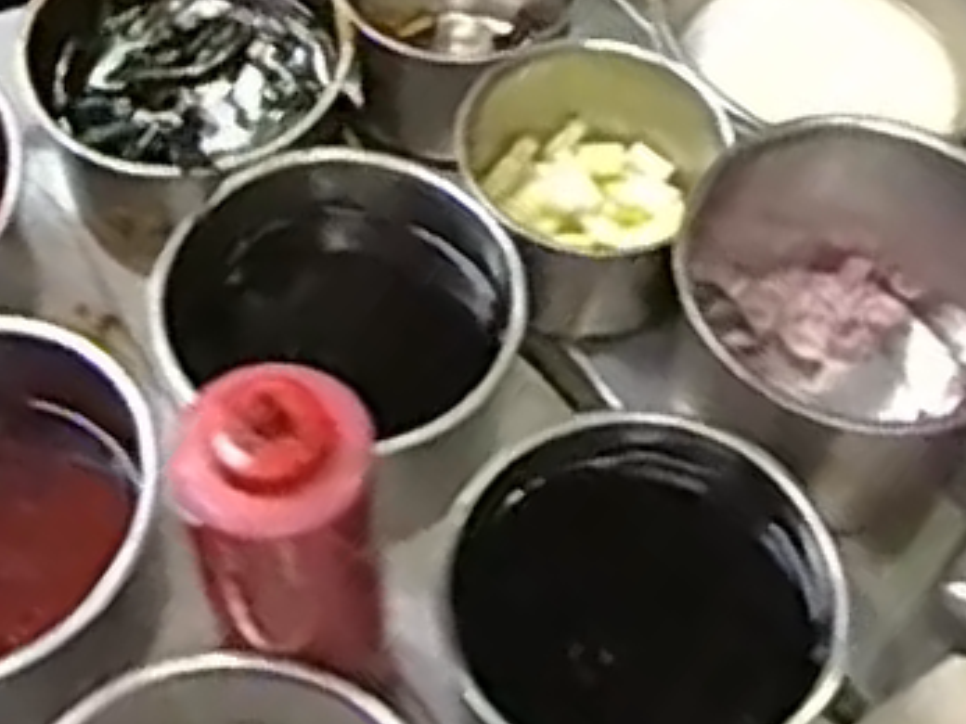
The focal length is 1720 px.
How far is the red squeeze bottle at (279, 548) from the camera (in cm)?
63.5
